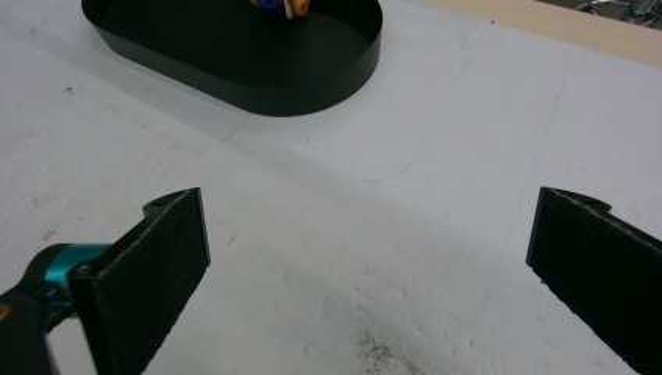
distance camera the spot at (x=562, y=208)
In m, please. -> The spot at (x=562, y=208) sits 0.083 m from the camera.
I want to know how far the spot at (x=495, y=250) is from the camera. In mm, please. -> The estimated depth of the spot at (x=495, y=250) from the camera is 203 mm.
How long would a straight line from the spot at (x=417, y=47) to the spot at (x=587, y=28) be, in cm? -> The estimated distance from the spot at (x=587, y=28) to the spot at (x=417, y=47) is 17.1 cm.
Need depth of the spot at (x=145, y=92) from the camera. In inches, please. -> The spot at (x=145, y=92) appears at a camera distance of 11.4 in.
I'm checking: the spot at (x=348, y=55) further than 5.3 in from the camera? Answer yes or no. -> Yes.
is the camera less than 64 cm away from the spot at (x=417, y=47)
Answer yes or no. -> Yes.
